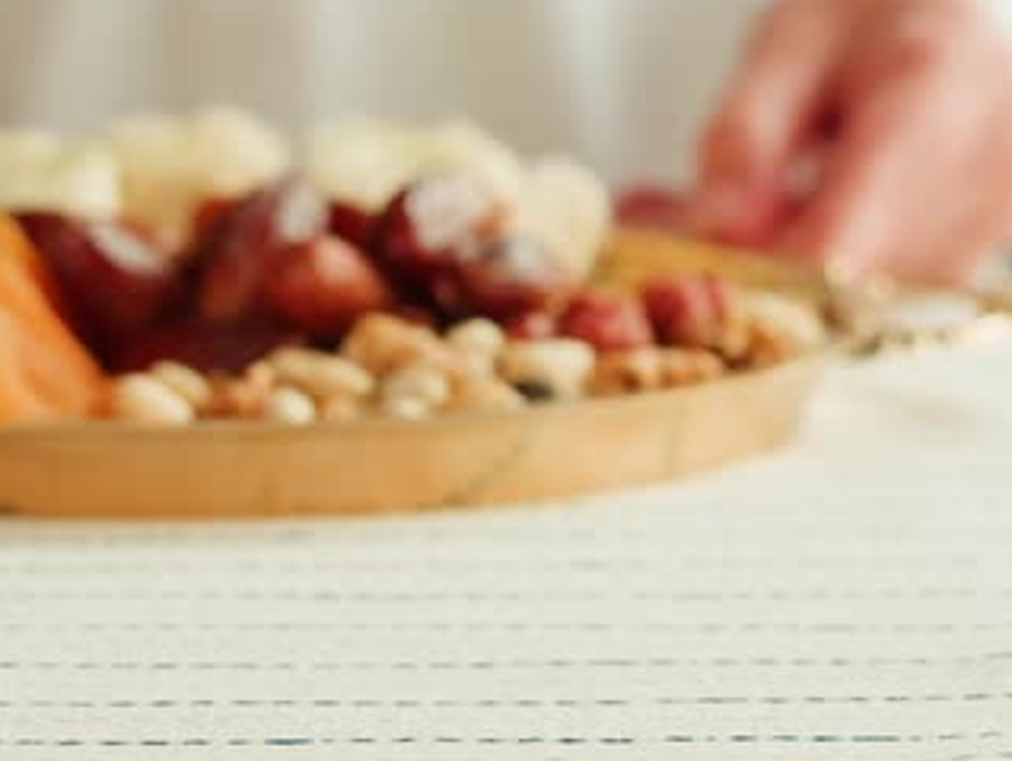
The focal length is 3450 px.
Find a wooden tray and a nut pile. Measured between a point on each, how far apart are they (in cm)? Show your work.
Wooden tray: at (224, 447), depth ≈ 73.2 cm
Nut pile: at (478, 367), depth ≈ 75.5 cm
Gap across the image ≈ 5.9 cm
Depth gap = 75.5 − 73.2 = 2.3 cm
Straight-line distance = √(gap across the image² + depth gap²) = √(5.9² + 2.3²) = 6.3 cm
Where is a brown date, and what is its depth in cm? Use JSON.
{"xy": [106, 275], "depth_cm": 80.2}
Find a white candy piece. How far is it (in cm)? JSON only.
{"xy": [1, 170], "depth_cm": 92.4}
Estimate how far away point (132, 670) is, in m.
0.64
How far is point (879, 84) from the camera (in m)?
0.99
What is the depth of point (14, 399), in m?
0.74
